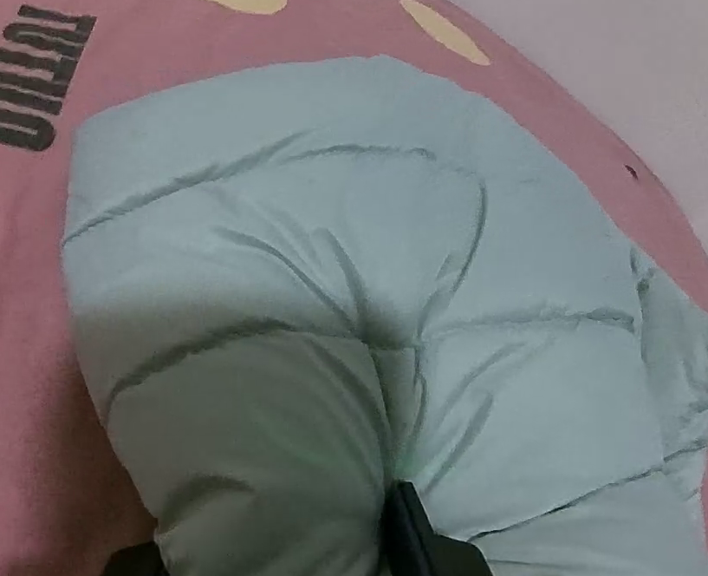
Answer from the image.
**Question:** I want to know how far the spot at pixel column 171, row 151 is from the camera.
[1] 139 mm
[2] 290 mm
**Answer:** 1

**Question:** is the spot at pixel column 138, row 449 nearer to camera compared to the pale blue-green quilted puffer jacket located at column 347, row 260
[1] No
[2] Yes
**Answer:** 2

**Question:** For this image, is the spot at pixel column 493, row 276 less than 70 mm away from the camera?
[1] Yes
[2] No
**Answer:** 2

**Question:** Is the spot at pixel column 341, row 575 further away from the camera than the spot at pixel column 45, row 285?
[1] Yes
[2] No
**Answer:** 2

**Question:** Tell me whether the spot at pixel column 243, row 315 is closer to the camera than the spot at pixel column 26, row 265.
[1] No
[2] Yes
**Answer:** 2

